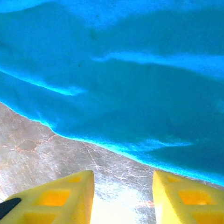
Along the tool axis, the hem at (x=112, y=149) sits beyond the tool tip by 3.7 cm.
